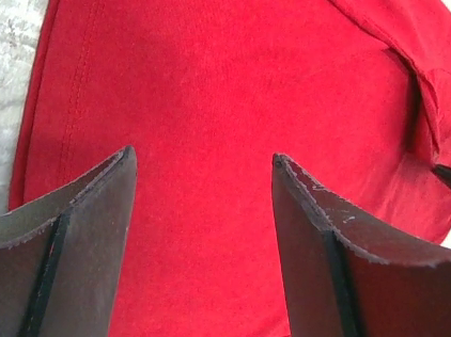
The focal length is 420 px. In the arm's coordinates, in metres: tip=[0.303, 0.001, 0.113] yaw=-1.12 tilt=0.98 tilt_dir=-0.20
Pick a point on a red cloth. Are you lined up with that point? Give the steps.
Red cloth: pixel (236, 20)
Where the gripper would land, going straight down: (82, 121)
Gap right in the picture: about 0.109 m
Gap up in the picture: about 0.057 m
Picture right, in the arm's axes = (cos(yaw), sin(yaw)) = (cos(-1.12), sin(-1.12)) = (0.436, -0.900)
Picture up, in the arm's axes = (-sin(yaw), cos(yaw)) = (0.900, 0.436)
Move = gap right * picture right + gap up * picture up = 0.109 * (0.436, -0.900) + 0.057 * (0.900, 0.436) = (0.099, -0.073) m
Goal = tip + move = (0.303, 0.001) + (0.099, -0.073) = (0.402, -0.072) m
Distance to move = sqrt(0.099^2 + (-0.073)^2) = 0.123 m
Lined up (within 0.02 m)? 0.123 >= 0.02, so no
